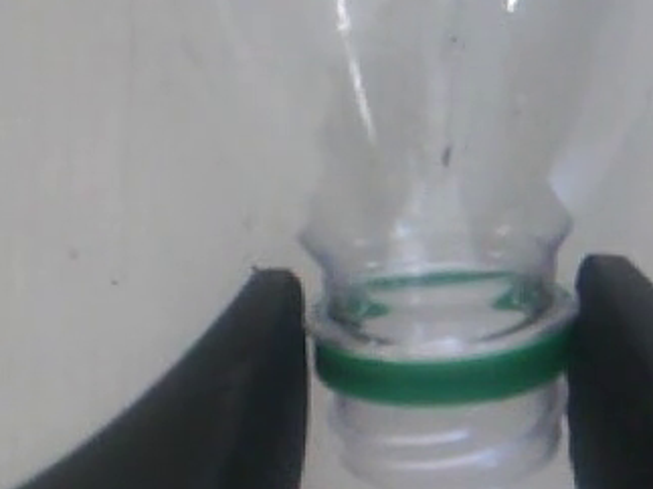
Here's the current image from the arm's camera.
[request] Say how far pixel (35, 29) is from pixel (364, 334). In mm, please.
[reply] Just about 75 mm.
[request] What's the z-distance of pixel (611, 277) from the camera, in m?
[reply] It's 0.111 m away.
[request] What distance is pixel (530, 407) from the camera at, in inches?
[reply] The depth is 4.4 in.
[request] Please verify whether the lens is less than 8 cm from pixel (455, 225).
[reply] no
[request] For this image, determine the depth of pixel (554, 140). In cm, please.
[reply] It's about 13.0 cm away.
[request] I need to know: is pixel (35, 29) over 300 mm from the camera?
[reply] no
